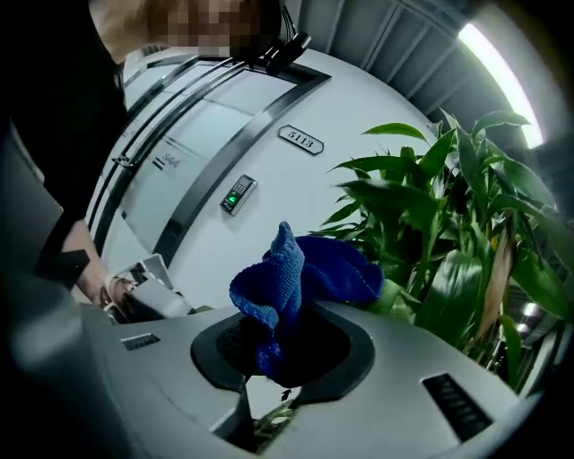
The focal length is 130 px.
* **point x=383, y=162 depth value (m):** 0.204
* **d(point x=318, y=125, point x=383, y=162) (m):** 0.688
* **point x=357, y=144 depth (from camera) (m):** 0.673
* **real distance point x=286, y=160 to point x=296, y=134 (m):** 0.186
